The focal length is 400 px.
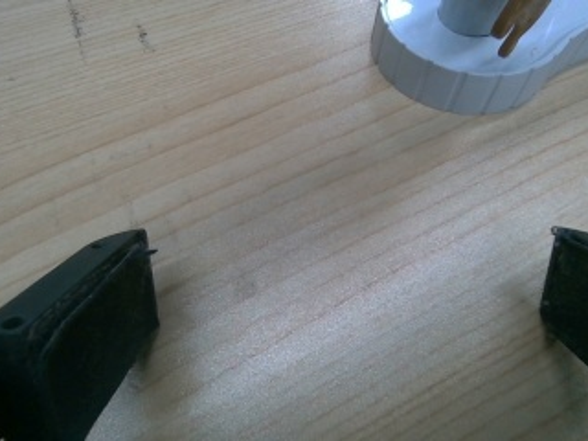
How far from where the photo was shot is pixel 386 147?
0.116 metres

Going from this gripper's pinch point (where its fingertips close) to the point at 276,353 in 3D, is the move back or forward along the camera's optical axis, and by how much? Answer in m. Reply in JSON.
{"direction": "back", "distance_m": 0.022}

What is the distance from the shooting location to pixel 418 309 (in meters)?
0.094

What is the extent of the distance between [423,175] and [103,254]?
0.083 meters

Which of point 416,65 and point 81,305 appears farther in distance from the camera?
point 416,65

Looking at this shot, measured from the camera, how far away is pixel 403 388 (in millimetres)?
87

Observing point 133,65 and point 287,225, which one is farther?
point 133,65

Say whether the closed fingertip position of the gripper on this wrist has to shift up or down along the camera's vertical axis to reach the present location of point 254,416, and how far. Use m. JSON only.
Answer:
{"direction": "down", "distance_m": 0.034}

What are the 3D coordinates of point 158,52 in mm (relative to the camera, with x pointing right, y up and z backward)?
(-46, 57, -137)

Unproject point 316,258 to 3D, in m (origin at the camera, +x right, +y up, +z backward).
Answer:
(0.006, -0.010, -0.101)

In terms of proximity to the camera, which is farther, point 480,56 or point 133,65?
point 133,65

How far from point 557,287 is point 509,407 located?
2.9cm

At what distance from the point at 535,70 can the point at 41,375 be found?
0.133m

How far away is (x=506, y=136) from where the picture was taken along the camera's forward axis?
116 millimetres

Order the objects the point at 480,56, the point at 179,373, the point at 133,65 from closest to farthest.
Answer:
the point at 179,373 < the point at 480,56 < the point at 133,65

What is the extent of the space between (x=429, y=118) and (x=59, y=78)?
0.393 ft

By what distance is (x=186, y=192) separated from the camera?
0.111 meters

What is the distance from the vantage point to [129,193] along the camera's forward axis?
0.111m

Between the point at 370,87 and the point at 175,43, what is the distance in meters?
0.069

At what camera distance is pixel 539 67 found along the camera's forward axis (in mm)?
110

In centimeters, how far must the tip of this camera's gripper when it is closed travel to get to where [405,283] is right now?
2.3

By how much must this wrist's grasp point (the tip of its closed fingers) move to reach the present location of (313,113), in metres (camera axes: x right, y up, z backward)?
(-0.007, 0.041, -0.009)

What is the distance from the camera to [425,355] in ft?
0.294

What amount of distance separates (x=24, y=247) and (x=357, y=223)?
87 mm

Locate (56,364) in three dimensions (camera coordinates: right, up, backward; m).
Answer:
(-0.034, -0.021, -0.058)

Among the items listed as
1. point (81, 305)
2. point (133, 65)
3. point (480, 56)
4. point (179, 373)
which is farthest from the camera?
point (133, 65)

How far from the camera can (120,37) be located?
140mm
